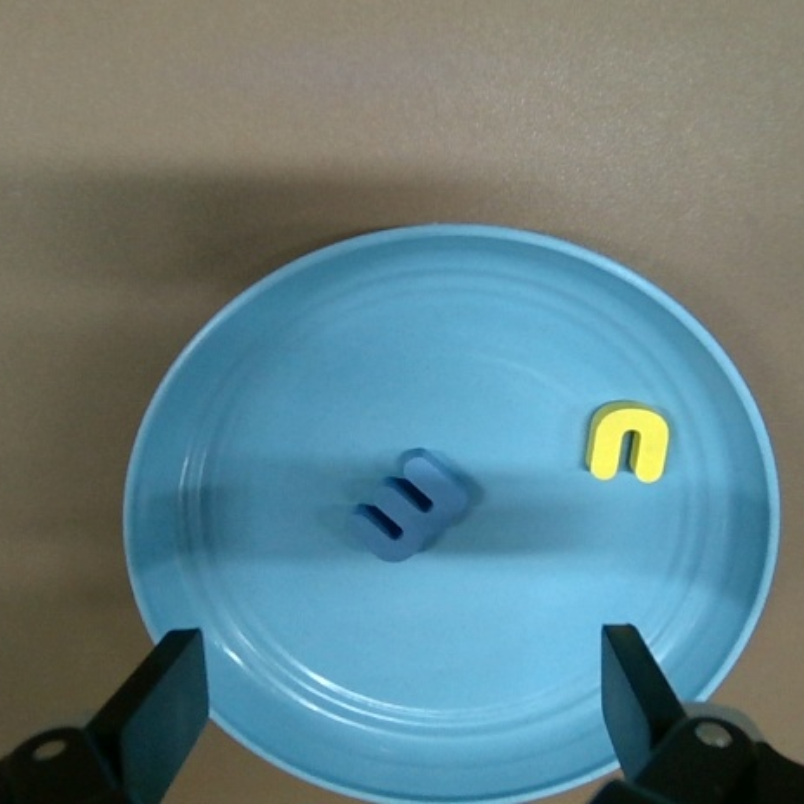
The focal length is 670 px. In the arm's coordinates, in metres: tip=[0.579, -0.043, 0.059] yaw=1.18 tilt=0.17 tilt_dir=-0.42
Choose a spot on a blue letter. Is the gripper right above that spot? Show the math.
Blue letter: pixel (413, 501)
Where the gripper would land: (413, 530)
Offset right in the picture ≈ -0.001 m
Offset up in the picture ≈ 0.009 m
Picture right, in the arm's axes = (cos(yaw), sin(yaw)) = (cos(1.18), sin(1.18)) = (0.381, 0.925)
Picture up, in the arm's axes = (-sin(yaw), cos(yaw)) = (-0.925, 0.381)
Move = offset right × picture right + offset up × picture up = -0.001 × (0.381, 0.925) + 0.009 × (-0.925, 0.381) = (-0.009, 0.003) m
Target = tip + move = (0.579, -0.043) + (-0.009, 0.003) = (0.570, -0.040) m
Length of the move = √((-0.009)² + 0.003²) = 0.009 m
Lined up (within 0.02 m)? 0.009 < 0.02, so yes
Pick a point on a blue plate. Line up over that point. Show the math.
Blue plate: pixel (238, 406)
Where the gripper would land: (413, 530)
Offset right in the picture ≈ -0.053 m
Offset up in the picture ≈ 0.042 m
Picture right, in the arm's axes = (cos(yaw), sin(yaw)) = (cos(1.18), sin(1.18)) = (0.381, 0.925)
Picture up, in the arm's axes = (-sin(yaw), cos(yaw)) = (-0.925, 0.381)
Move = offset right × picture right + offset up × picture up = -0.053 × (0.381, 0.925) + 0.042 × (-0.925, 0.381) = (-0.059, -0.033) m
Target = tip + move = (0.579, -0.043) + (-0.059, -0.033) = (0.520, -0.076) m
Length of the move = √((-0.059)² + (-0.033)²) = 0.068 m
Already lined up (within 0.02 m)? 0.068 ≥ 0.02, so no
